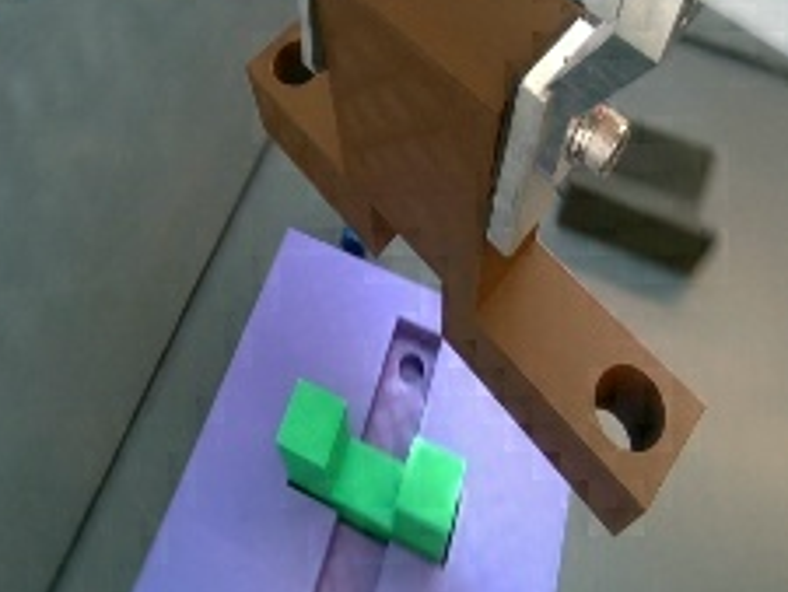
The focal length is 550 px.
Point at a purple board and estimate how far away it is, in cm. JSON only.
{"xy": [229, 579], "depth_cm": 32.0}
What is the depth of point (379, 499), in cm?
32.9
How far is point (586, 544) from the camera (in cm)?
37.8
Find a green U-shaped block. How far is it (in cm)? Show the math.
Location: (411, 502)
Opposite edges: (282, 428), (453, 516)
Apparent span = √((453 − 282)² + (516 − 428)²) = 192 px
Actual span ≈ 9.9 cm
Depth = focal length × actual span ÷ apparent span = 550 × 9.9 ÷ 192 = 28.4 cm
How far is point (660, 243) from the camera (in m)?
0.456
